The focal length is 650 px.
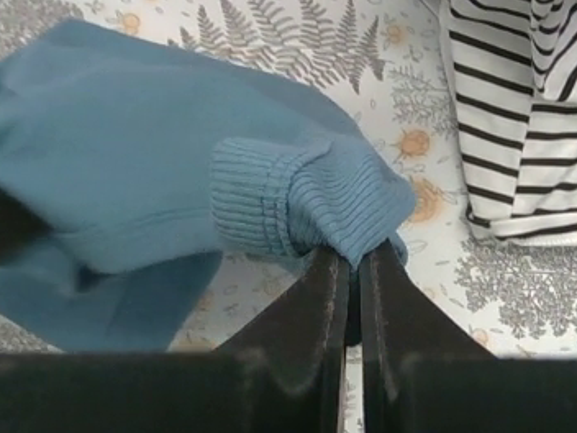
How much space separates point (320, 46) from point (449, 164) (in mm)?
121

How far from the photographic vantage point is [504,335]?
404 mm

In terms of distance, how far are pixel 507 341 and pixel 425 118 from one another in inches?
6.12

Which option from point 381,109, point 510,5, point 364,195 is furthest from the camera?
point 381,109

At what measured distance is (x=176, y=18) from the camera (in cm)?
44.6

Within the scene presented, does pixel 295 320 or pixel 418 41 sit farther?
pixel 418 41

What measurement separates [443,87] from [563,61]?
8.4 cm

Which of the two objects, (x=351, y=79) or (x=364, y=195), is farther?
(x=351, y=79)

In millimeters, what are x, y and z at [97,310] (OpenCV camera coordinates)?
(-112, 55, 404)

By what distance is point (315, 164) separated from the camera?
0.147 m

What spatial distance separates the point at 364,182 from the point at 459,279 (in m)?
0.287

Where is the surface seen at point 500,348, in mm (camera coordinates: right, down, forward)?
(135, 83, 403)

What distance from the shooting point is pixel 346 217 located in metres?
0.136

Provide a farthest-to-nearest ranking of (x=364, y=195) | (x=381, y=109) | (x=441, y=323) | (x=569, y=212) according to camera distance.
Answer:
(x=381, y=109), (x=569, y=212), (x=364, y=195), (x=441, y=323)

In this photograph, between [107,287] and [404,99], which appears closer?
[107,287]

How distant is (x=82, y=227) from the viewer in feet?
0.791

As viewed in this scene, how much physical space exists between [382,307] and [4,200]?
17.9 centimetres

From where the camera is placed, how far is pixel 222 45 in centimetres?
44.2

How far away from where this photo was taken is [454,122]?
42.8 centimetres

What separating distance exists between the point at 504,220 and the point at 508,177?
3.2cm

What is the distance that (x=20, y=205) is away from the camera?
0.240 metres

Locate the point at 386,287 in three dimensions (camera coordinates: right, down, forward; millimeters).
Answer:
(16, 11, 104)

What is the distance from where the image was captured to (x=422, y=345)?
8.2 cm
